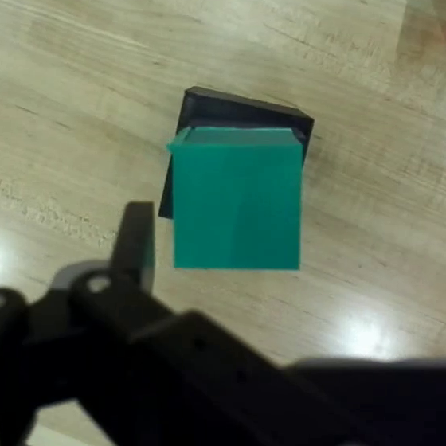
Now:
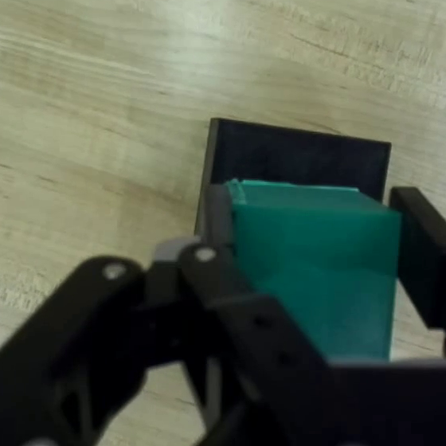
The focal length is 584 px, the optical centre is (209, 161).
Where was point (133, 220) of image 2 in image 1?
[127, 162]
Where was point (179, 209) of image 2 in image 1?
[162, 155]
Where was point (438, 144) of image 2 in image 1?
[376, 122]
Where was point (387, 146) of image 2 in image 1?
[309, 122]
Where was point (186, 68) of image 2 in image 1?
[176, 45]
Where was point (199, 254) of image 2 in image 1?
on the gripper
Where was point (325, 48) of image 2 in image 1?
[289, 36]
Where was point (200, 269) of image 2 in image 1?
on the gripper
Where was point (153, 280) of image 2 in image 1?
on the gripper
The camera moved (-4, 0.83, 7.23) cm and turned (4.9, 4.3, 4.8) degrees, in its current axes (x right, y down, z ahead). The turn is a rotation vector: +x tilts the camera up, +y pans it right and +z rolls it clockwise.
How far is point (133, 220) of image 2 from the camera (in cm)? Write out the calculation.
Same point in image 1: (127, 162)
Lens distortion: small
Corrected for the turn = (127, 162) rotated by (-4.9, -4.3, -4.8) degrees = (84, 221)
Shift in x = 84 - 133 = -49 px
Pixels from centre = 84 - 209 = -125 px
Depth = (focal length · move right - pixels from centre · move ahead) / shift = (584 · (-4) - (-125) · 7.23) / (-49) = (-2336 - (-903.75)) / (-49) = -1432.25 / (-49) = 29.2 cm
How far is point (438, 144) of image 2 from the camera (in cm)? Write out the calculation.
Same point in image 1: (376, 122)
Lens distortion: small
Corrected for the turn = (376, 122) rotated by (-4.9, -4.3, -4.8) degrees = (327, 160)
Shift in x = 327 - 438 = -111 px
Pixels from centre = 327 - 209 = 118 px
Depth = (focal length · move right - pixels from centre · move ahead) / shift = (584 · (-4) - 118 · 7.23) / (-111) = (-2336 - 853.14) / (-111) = -3189.14 / (-111) = 28.7 cm
